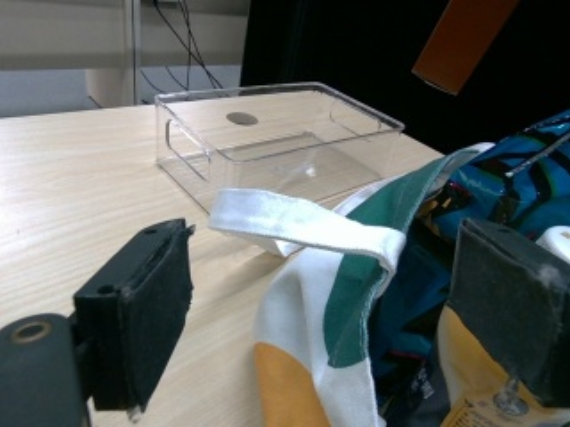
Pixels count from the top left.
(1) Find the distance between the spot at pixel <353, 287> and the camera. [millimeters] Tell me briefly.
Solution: The spot at pixel <353, 287> is at a depth of 194 millimeters.
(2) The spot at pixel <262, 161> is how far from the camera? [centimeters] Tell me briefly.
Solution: The spot at pixel <262, 161> appears at a camera distance of 33 centimeters.
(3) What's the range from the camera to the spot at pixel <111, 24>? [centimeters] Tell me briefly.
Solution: The spot at pixel <111, 24> has a depth from the camera of 149 centimeters.
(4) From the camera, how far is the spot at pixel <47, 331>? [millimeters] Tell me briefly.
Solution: From where the picture was taken, the spot at pixel <47, 331> is about 62 millimeters away.
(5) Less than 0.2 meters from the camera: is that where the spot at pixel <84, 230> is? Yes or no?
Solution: No.
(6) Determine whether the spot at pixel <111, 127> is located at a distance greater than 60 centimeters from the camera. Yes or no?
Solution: No.
